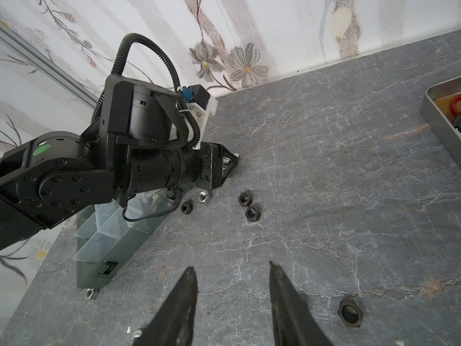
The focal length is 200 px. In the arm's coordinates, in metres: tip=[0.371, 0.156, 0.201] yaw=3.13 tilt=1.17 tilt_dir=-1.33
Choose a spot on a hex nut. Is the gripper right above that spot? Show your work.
Hex nut: pixel (350, 314)
Going straight down, the gripper lands at: (311, 302)
Error right in the picture ≈ 0.037 m
Error up in the picture ≈ -0.012 m
Picture right, in the arm's axes = (cos(yaw), sin(yaw)) = (cos(3.13), sin(3.13)) = (-1.000, 0.012)
Picture up, in the arm's axes = (-sin(yaw), cos(yaw)) = (-0.012, -1.000)
Move = error right · picture right + error up · picture up = 0.037 · (-1.000, 0.012) + (-0.012) · (-0.012, -1.000) = (-0.037, 0.012) m
New position = tip + move = (0.371, 0.156) + (-0.037, 0.012) = (0.334, 0.168) m
Length of the move = √((-0.037)² + 0.012²) = 0.039 m
Lined up (within 0.02 m)? 0.039 ≥ 0.02, so no
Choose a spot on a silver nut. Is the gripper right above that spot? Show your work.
Silver nut: pixel (204, 197)
Going straight down, the gripper lands at: (311, 302)
Error right in the picture ≈ -0.160 m
Error up in the picture ≈ 0.165 m
Picture right, in the arm's axes = (cos(yaw), sin(yaw)) = (cos(3.13), sin(3.13)) = (-1.000, 0.012)
Picture up, in the arm's axes = (-sin(yaw), cos(yaw)) = (-0.012, -1.000)
Move = error right · picture right + error up · picture up = -0.160 · (-1.000, 0.012) + 0.165 · (-0.012, -1.000) = (0.158, -0.167) m
New position = tip + move = (0.371, 0.156) + (0.158, -0.167) = (0.529, -0.011) m
Length of the move = √(0.158² + (-0.167)²) = 0.230 m
Lined up (within 0.02 m)? 0.230 ≥ 0.02, so no
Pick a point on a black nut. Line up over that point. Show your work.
Black nut: pixel (252, 212)
Going straight down, the gripper lands at: (311, 302)
Error right in the picture ≈ -0.061 m
Error up in the picture ≈ 0.115 m
Picture right, in the arm's axes = (cos(yaw), sin(yaw)) = (cos(3.13), sin(3.13)) = (-1.000, 0.012)
Picture up, in the arm's axes = (-sin(yaw), cos(yaw)) = (-0.012, -1.000)
Move = error right · picture right + error up · picture up = -0.061 · (-1.000, 0.012) + 0.115 · (-0.012, -1.000) = (0.060, -0.116) m
New position = tip + move = (0.371, 0.156) + (0.060, -0.116) = (0.431, 0.040) m
Length of the move = √(0.060² + (-0.116)²) = 0.131 m
Lined up before moving (within 0.02 m)? 0.131 ≥ 0.02, so no
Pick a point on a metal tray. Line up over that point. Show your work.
Metal tray: pixel (459, 150)
Going straight down, the gripper lands at: (311, 302)
Error right in the picture ≈ 0.189 m
Error up in the picture ≈ 0.120 m
Picture right, in the arm's axes = (cos(yaw), sin(yaw)) = (cos(3.13), sin(3.13)) = (-1.000, 0.012)
Picture up, in the arm's axes = (-sin(yaw), cos(yaw)) = (-0.012, -1.000)
Move = error right · picture right + error up · picture up = 0.189 · (-1.000, 0.012) + 0.120 · (-0.012, -1.000) = (-0.190, -0.118) m
New position = tip + move = (0.371, 0.156) + (-0.190, -0.118) = (0.181, 0.038) m
Length of the move = √((-0.190)² + (-0.118)²) = 0.224 m
Lined up before moving (within 0.02 m)? 0.224 ≥ 0.02, so no
